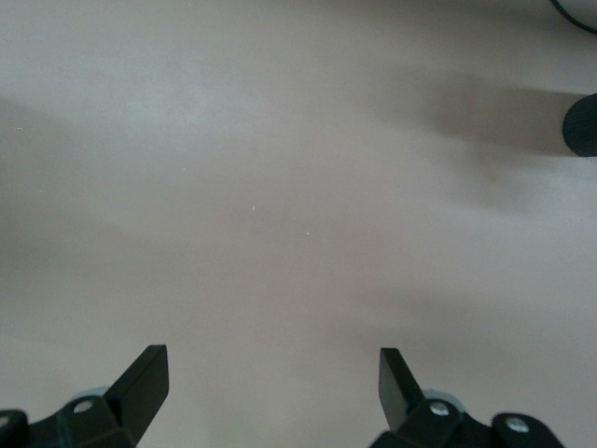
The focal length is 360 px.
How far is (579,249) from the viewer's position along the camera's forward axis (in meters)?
0.589

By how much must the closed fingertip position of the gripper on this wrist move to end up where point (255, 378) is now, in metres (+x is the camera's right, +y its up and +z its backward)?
(-0.070, -0.211, -0.472)

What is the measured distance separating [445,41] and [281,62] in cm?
25.5

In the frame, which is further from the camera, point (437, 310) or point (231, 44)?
point (437, 310)

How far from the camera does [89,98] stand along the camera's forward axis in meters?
0.579

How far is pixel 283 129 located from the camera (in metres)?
0.577

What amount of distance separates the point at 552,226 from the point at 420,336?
0.926ft

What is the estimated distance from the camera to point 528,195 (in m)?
0.579

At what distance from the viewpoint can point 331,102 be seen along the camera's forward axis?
569 millimetres

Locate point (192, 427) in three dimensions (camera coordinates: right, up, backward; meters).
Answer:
(-0.198, -0.369, -0.653)

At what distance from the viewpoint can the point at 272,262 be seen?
0.607 metres

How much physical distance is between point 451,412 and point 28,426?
0.122 metres

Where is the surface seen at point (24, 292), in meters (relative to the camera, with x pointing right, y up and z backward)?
(-0.484, -0.118, -0.627)

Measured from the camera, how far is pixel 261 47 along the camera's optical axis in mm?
561

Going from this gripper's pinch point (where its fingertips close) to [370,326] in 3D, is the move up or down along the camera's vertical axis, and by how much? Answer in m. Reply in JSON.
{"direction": "down", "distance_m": 0.113}

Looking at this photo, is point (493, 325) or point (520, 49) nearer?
point (520, 49)

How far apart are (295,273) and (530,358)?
43.2cm

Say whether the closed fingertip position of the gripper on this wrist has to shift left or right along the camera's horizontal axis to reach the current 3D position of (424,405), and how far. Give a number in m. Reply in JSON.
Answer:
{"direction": "right", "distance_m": 0.049}

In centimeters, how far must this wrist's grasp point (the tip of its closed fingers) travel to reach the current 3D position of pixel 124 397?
6.8

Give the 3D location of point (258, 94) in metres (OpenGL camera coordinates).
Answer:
(-0.067, 0.207, -0.571)

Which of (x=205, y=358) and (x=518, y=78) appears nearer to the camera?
(x=518, y=78)

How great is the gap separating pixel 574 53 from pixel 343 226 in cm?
43.9

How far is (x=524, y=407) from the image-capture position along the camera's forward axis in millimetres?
629

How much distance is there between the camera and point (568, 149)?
0.568 m

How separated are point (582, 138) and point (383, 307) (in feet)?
1.268
